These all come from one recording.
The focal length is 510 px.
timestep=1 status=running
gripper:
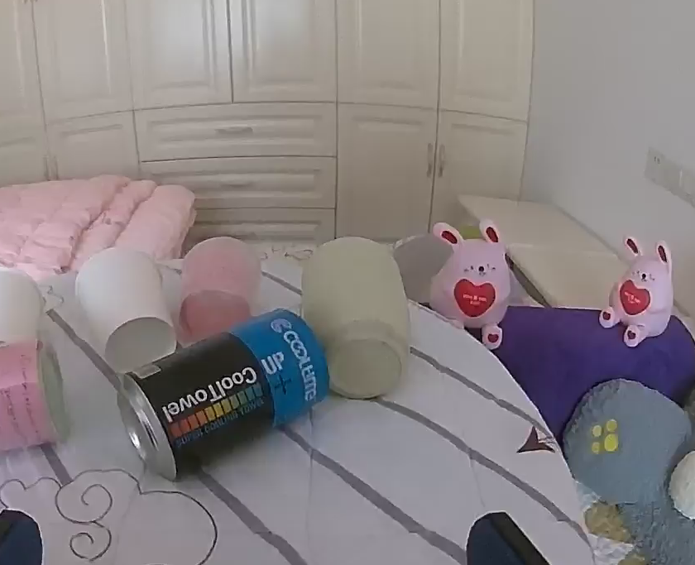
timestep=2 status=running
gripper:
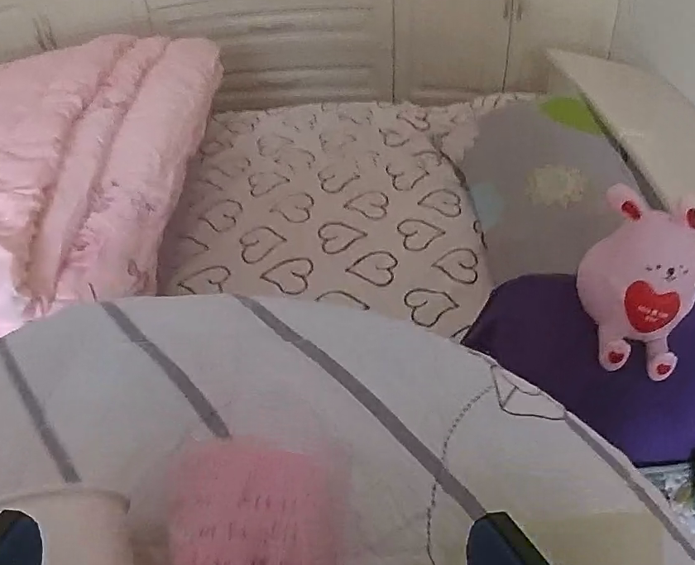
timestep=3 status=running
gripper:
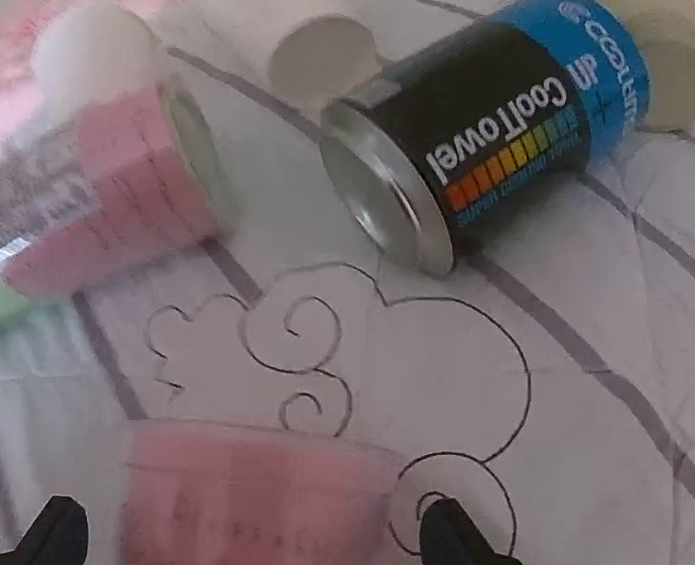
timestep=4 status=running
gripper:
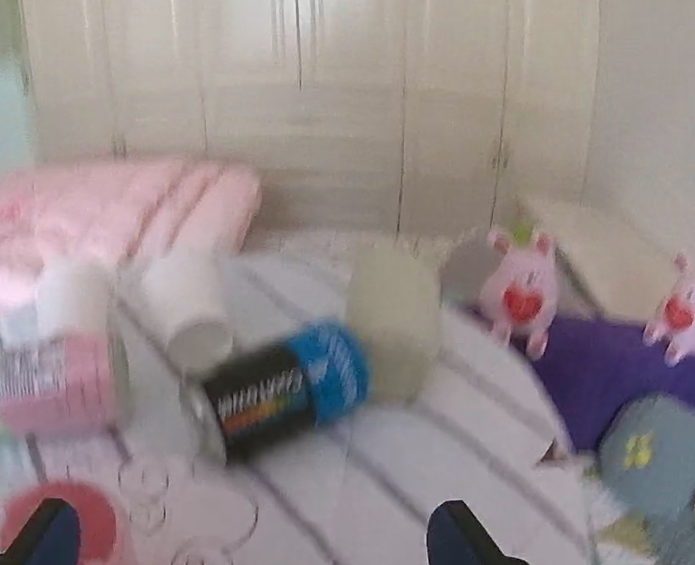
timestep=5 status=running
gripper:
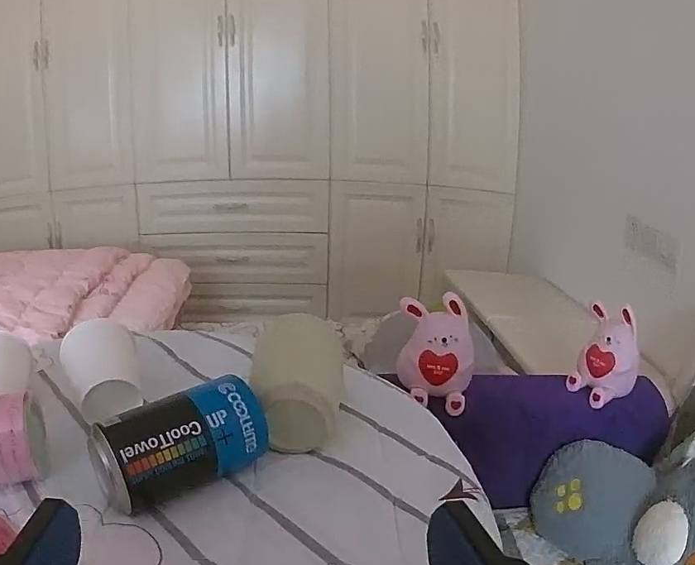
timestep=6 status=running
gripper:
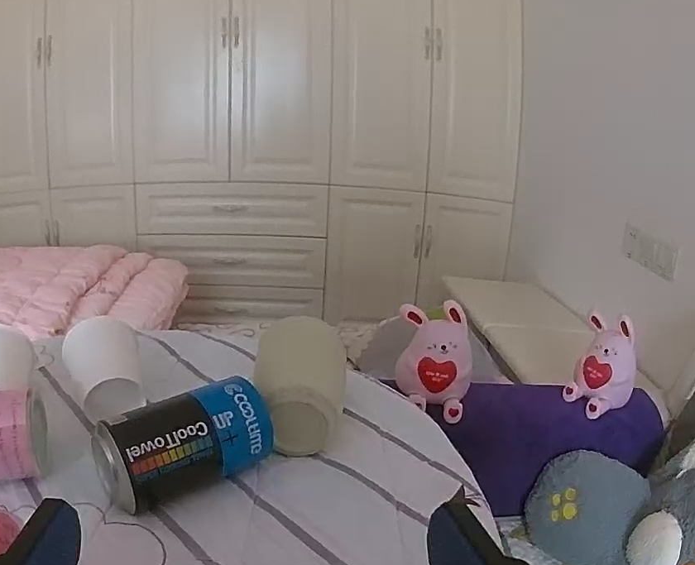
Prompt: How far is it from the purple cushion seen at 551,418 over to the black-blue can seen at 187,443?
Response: 0.629m

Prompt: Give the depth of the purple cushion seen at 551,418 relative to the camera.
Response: 0.741m

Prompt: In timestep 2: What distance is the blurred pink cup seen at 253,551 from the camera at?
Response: 0.131m

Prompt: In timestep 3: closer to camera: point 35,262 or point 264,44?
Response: point 35,262

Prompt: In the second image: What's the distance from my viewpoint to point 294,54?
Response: 1.606m

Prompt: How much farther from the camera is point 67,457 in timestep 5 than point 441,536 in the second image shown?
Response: 0.142m

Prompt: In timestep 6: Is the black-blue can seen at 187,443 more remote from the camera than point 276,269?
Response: no

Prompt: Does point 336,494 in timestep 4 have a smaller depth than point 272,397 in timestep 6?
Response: yes

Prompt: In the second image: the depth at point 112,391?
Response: 0.225m

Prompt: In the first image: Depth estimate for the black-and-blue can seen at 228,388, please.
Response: 0.253m

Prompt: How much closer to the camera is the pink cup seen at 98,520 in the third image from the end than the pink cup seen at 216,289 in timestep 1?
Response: 0.175m

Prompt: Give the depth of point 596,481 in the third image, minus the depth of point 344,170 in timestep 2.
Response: -0.976m

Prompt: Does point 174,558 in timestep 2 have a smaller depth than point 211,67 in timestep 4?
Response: yes

